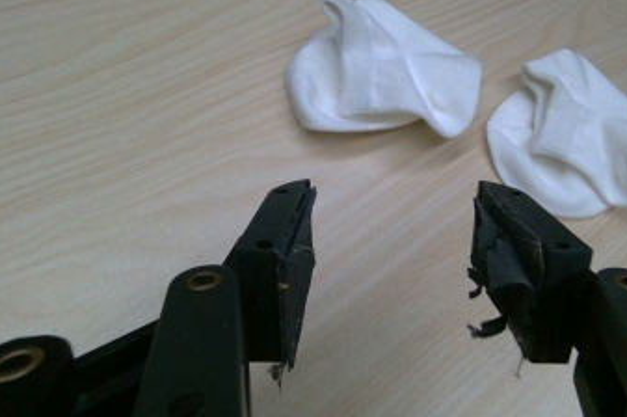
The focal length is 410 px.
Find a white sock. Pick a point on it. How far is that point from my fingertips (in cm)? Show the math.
Where the fingertips would meet: at (395, 220), depth: about 11.4 cm
White sock: at (378, 77), depth: about 19.2 cm
Forward = object depth - fingertip depth = 19.2 - 11.4 = 7.8 cm
Right of the fingertips: about -0.1 cm
Down from the fingertips: about -6.3 cm
Distance = sqrt(forward^2 + right^2 + down^2) = sqrt(7.8^2 + (-0.1)^2 + (-6.3)^2) = 10.0 cm
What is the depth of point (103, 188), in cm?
15.9
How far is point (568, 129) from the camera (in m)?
0.201
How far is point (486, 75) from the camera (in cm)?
23.7
